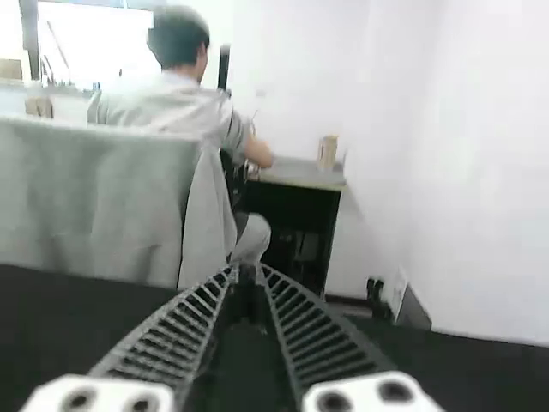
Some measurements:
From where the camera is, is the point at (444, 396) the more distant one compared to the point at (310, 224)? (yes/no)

no

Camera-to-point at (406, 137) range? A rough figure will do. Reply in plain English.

Roughly 6 feet.

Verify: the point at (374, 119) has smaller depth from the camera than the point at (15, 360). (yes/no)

no

